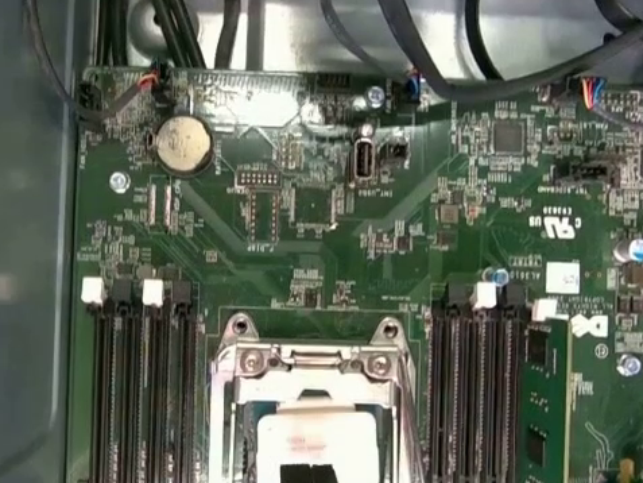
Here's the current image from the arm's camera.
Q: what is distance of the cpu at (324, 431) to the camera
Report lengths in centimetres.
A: Roughly 19.0 centimetres
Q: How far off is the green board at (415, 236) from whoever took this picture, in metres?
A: Roughly 0.202 metres
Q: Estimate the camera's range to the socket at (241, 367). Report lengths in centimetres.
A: Roughly 19.3 centimetres
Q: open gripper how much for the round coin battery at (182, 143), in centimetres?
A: Roughly 2.3 centimetres
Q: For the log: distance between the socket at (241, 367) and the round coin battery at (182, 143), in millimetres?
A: Roughly 84 millimetres
